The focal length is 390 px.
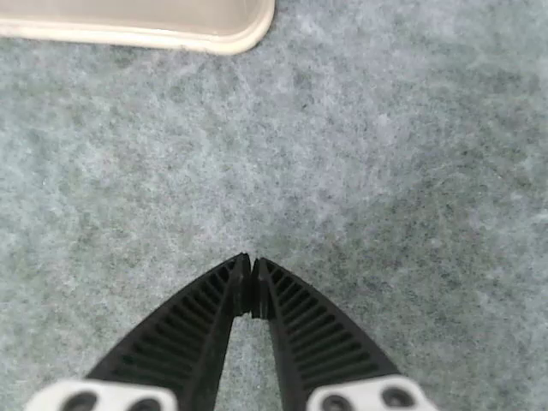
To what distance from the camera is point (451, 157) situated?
146mm

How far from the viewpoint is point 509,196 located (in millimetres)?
144

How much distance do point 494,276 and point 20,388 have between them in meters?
0.179

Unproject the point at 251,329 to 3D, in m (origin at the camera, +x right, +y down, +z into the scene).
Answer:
(-0.011, 0.045, 0.142)

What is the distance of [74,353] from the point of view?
142 millimetres

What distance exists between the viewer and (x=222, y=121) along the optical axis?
149 mm

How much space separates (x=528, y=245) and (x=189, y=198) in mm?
127

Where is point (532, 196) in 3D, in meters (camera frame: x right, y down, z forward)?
(0.093, -0.004, 0.144)

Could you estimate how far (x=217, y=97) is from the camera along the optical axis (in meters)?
0.150

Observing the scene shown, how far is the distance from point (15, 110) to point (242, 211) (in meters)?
0.099

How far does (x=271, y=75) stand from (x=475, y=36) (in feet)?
0.263

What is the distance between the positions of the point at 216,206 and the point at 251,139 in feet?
0.096

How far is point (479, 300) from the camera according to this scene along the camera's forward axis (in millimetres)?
141

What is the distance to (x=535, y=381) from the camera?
0.138 metres

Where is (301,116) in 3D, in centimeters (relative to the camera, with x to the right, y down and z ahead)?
(0.8, -3.5, 14.8)

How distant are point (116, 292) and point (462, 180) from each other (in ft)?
0.445

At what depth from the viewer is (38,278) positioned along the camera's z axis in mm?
145

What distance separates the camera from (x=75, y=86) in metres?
0.152
